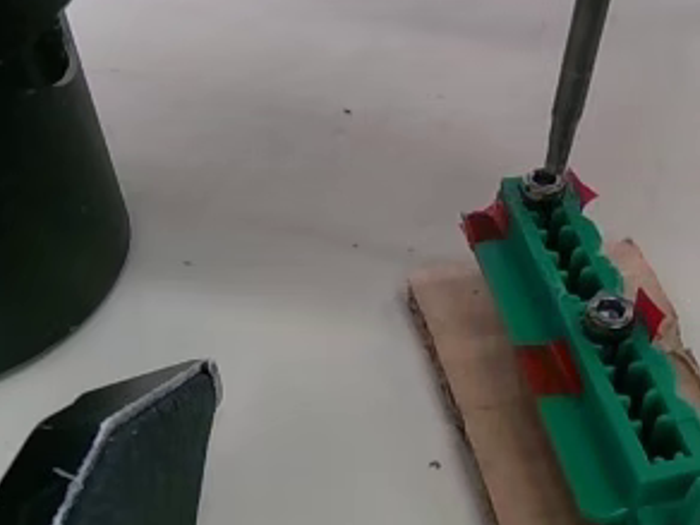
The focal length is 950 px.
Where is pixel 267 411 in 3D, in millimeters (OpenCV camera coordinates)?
(-9, 17, 109)

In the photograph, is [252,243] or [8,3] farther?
[252,243]

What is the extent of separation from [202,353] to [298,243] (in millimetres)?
22

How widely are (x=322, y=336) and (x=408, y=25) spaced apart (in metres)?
0.073

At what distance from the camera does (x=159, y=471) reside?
8.9 centimetres

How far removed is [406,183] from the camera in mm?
137

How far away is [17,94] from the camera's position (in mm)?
100

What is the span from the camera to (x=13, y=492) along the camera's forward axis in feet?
0.238

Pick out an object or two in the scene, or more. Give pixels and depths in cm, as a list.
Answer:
- green terminal block [607,375]: 8.9 cm

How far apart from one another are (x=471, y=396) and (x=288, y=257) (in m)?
0.035

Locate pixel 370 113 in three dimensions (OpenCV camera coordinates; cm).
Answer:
(0.4, -2.3, 14.9)

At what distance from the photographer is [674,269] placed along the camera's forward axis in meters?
0.119

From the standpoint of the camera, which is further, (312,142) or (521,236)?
(312,142)

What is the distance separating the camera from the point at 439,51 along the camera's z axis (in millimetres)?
161

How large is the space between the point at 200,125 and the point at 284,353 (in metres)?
0.049

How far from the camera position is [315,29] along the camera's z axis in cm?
16.8

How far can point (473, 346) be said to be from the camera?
0.109 metres

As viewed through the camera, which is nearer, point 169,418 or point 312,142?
point 169,418
